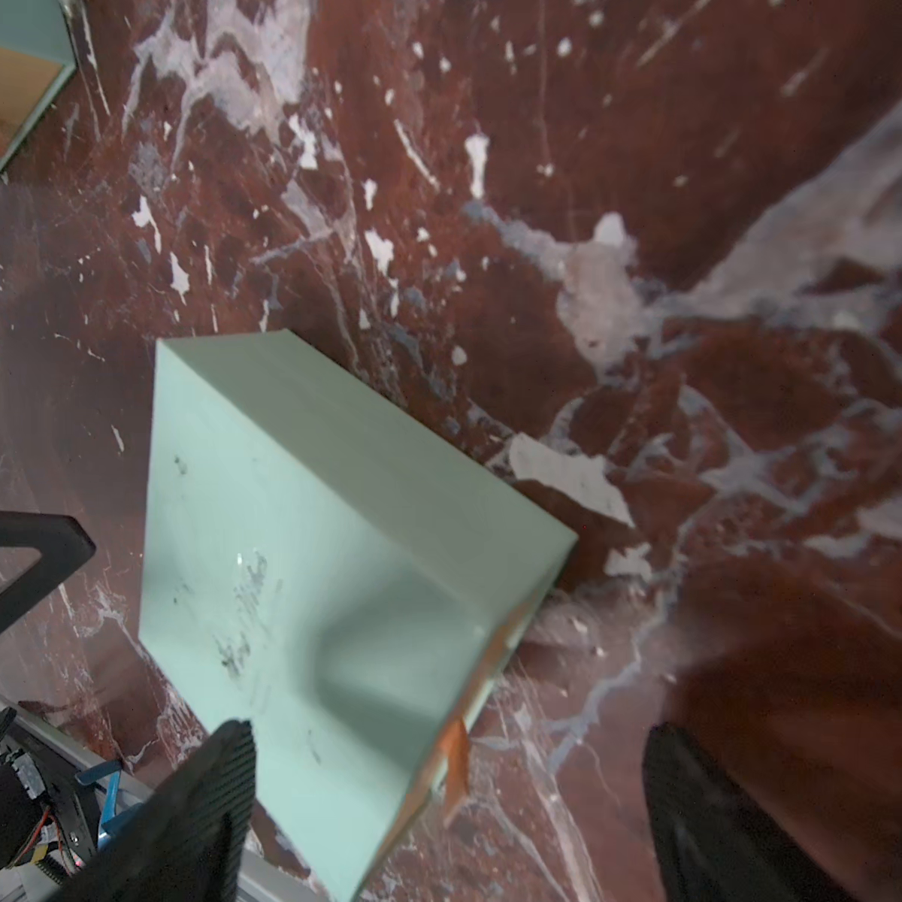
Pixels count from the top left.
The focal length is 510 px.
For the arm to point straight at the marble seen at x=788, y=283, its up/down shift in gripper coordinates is 0.075 m up.
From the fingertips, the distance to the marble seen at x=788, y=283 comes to 0.092 m.
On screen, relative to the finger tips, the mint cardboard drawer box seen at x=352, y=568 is higher.
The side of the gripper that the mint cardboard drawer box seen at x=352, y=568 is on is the left.
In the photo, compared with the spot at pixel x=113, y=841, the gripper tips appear higher.
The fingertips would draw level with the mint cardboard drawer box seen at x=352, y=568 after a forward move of 0.008 m.
